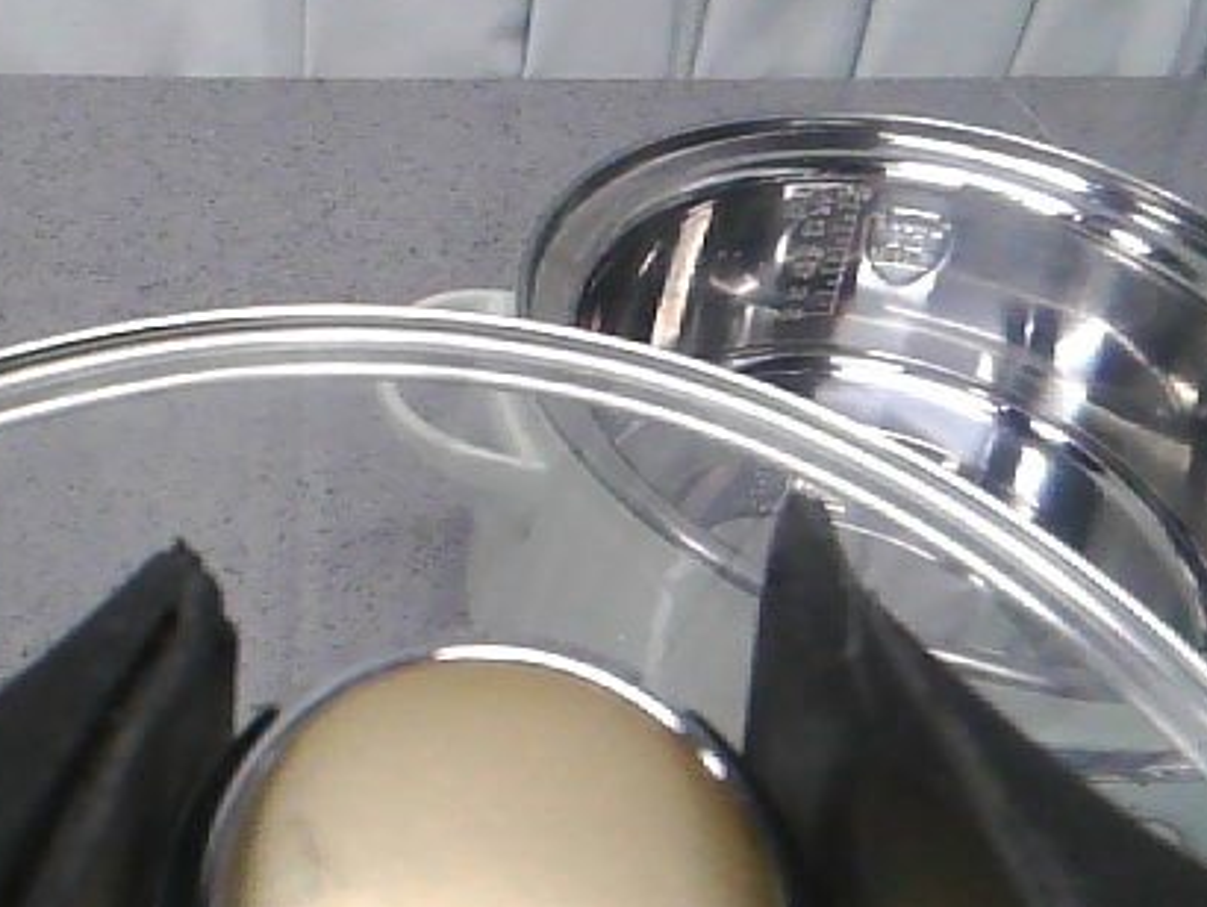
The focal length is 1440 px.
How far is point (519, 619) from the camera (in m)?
0.403
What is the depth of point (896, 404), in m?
0.499
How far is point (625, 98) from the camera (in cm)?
75.9
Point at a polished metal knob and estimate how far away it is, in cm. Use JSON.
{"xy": [498, 879], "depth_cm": 9.5}
